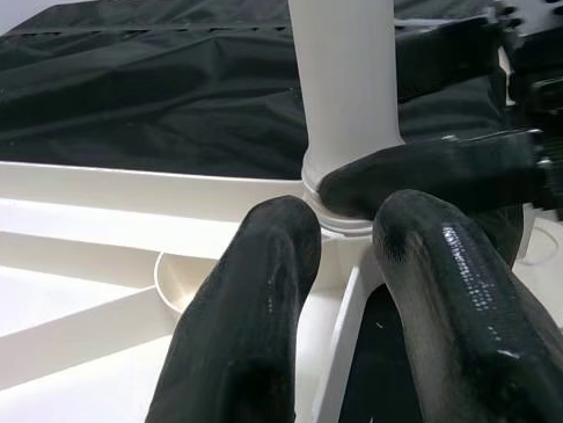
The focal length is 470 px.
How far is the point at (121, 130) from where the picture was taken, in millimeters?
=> Estimated at 372 millimeters.
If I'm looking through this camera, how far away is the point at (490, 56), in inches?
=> Looks like 6.8 inches.
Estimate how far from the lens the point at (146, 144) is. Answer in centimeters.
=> Depth: 34.9 centimeters.
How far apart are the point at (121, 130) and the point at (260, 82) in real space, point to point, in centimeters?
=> About 11.6 centimeters.
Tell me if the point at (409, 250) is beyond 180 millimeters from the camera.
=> Nope
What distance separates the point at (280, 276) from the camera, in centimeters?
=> Maybe 6.9 centimeters.
